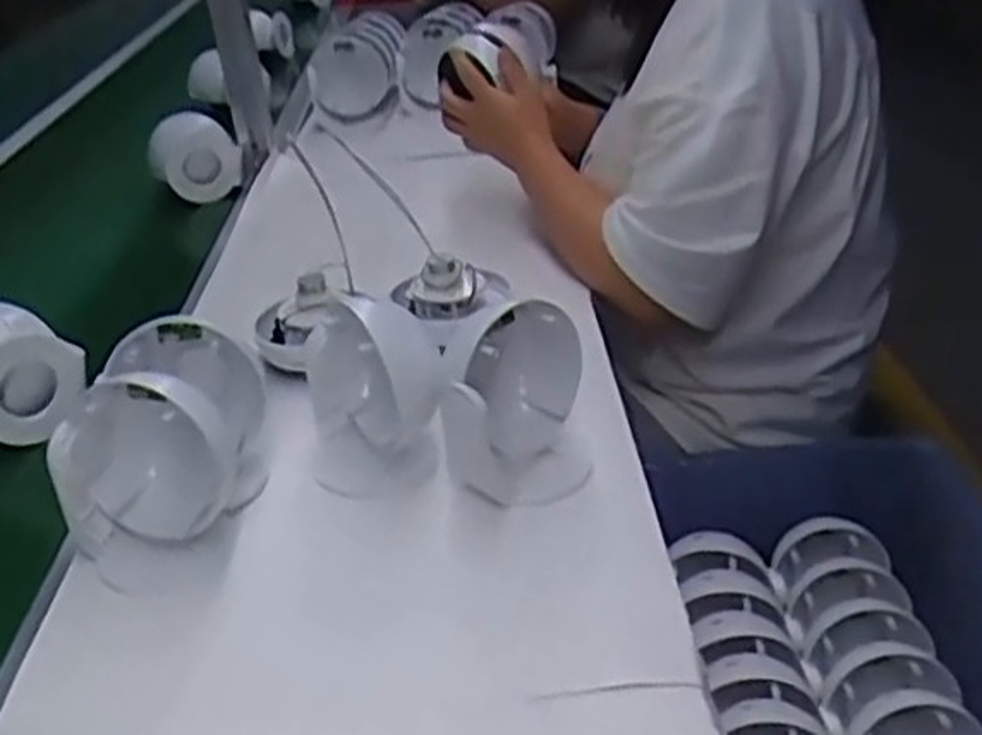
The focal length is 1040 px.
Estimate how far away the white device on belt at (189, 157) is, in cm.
130.3
